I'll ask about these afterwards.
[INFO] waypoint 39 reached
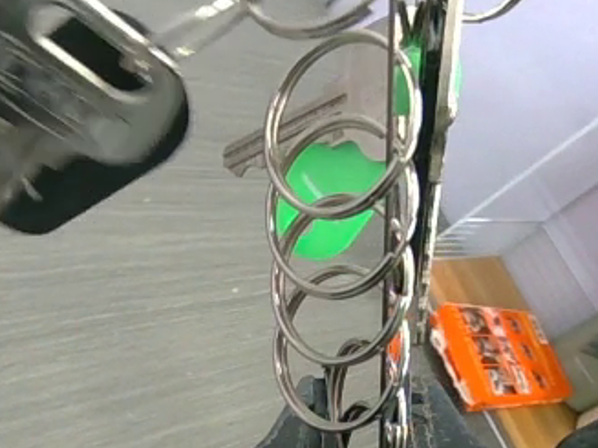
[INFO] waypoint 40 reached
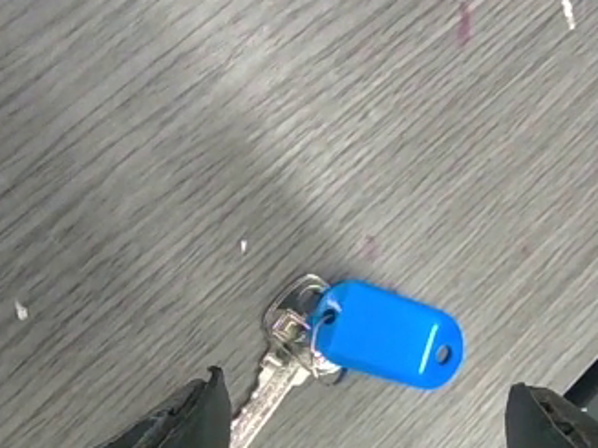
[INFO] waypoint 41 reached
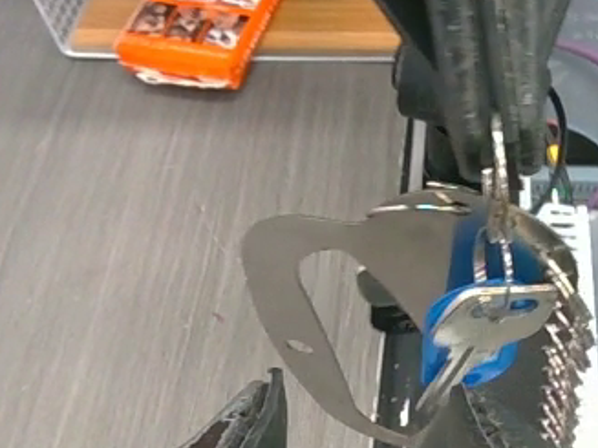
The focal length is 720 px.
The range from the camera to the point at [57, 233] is 55.5 cm.
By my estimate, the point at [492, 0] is 11.5 cm from the camera.
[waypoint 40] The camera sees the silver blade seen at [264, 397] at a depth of 17.7 cm.
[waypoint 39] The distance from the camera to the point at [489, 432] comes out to 64.1 cm.
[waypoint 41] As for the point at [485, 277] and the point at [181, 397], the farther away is the point at [181, 397].
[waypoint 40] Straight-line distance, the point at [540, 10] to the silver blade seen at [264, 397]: 12.6 cm.
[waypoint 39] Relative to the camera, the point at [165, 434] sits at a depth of 43.2 cm.
